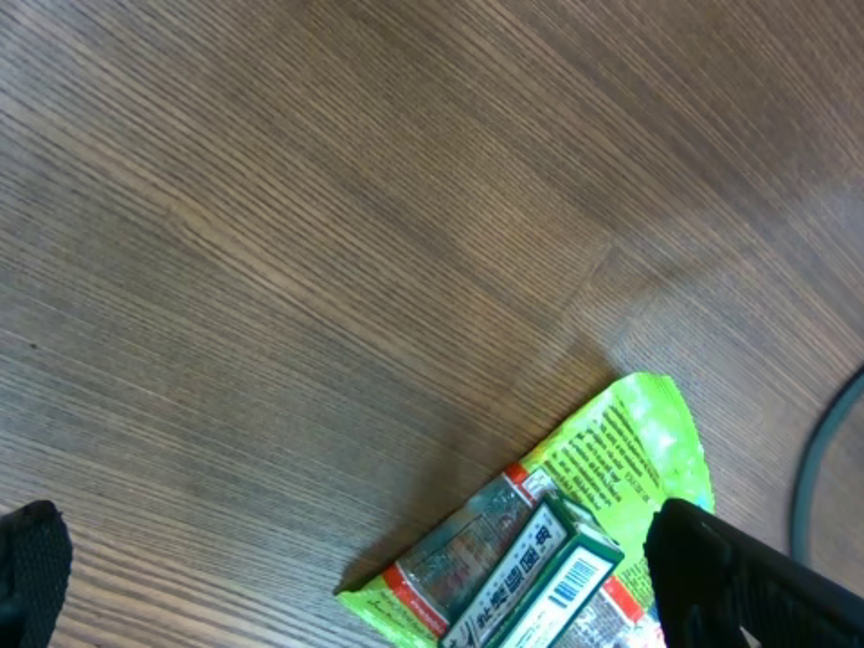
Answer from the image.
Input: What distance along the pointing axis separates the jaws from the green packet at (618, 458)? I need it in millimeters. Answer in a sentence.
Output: The remaining forward travel before the fingers are even with the green packet at (618, 458) is 145 millimeters.
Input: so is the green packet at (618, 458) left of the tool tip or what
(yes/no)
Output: No
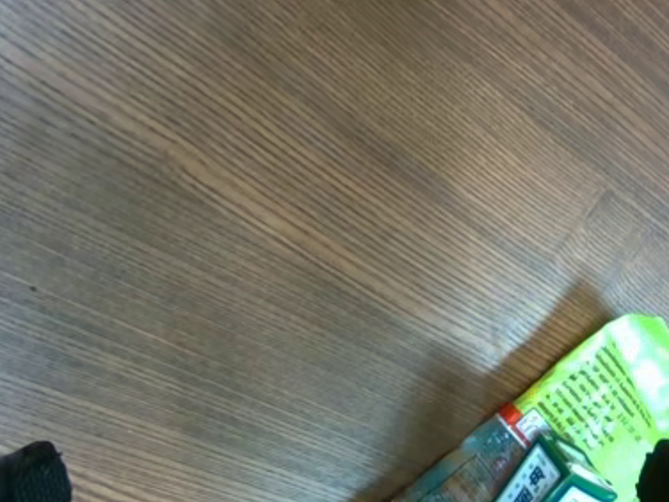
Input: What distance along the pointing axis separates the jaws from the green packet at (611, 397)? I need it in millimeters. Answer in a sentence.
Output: The remaining forward travel before the fingers are even with the green packet at (611, 397) is 146 millimeters.
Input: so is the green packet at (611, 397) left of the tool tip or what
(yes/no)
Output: No
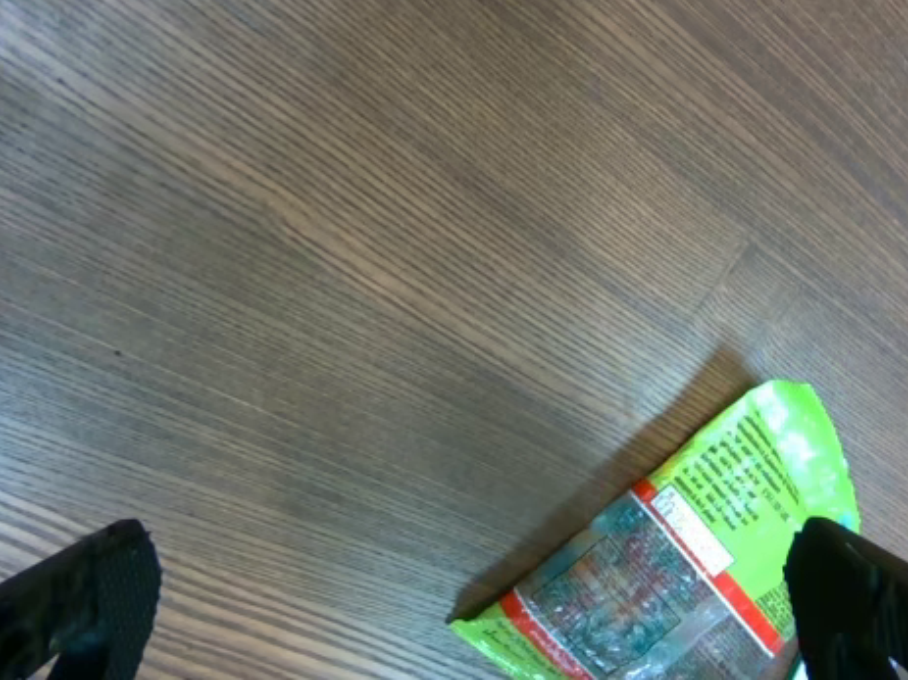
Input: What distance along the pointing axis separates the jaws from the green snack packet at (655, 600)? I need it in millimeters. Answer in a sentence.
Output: The remaining forward travel before the fingers are even with the green snack packet at (655, 600) is 123 millimeters.
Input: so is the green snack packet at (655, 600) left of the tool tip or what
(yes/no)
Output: No
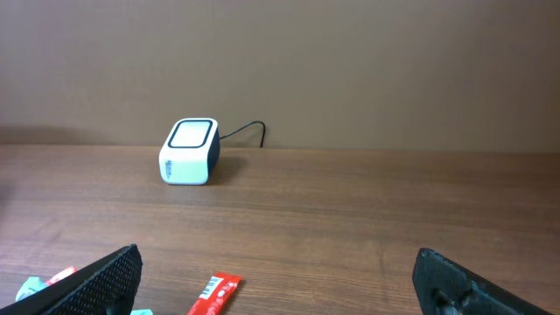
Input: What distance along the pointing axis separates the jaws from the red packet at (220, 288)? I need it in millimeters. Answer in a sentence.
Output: The remaining forward travel before the fingers are even with the red packet at (220, 288) is 141 millimeters.
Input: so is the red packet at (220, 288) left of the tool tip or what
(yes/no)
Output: Yes
